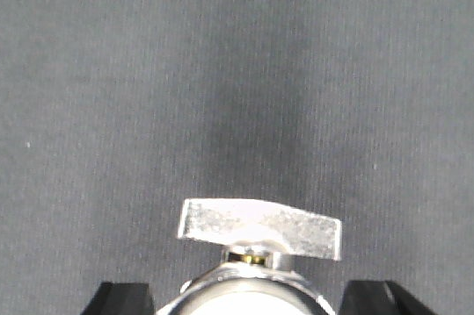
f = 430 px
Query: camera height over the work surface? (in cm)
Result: 24.5 cm.
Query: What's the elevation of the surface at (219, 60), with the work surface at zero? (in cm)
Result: 0.0 cm.
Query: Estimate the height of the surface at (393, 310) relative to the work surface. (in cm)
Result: 14.5 cm.
